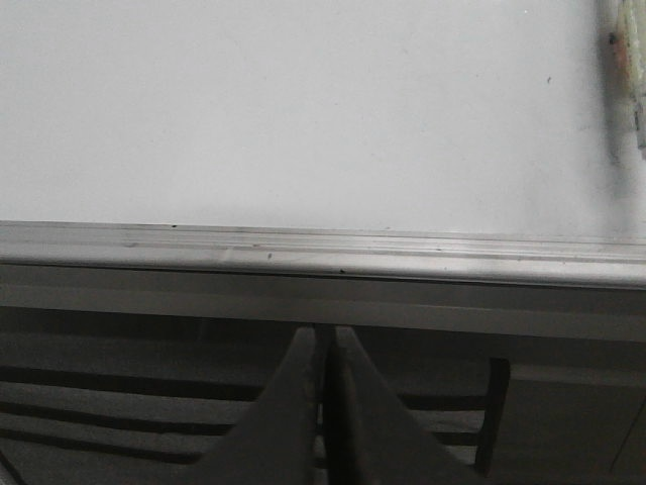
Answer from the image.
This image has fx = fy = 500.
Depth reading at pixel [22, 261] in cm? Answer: roughly 25.0 cm
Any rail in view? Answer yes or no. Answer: yes
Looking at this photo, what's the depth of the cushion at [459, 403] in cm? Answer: This image doesn't seem to have a cushion in it.
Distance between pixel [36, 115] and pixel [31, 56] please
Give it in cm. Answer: roughly 3.1 cm
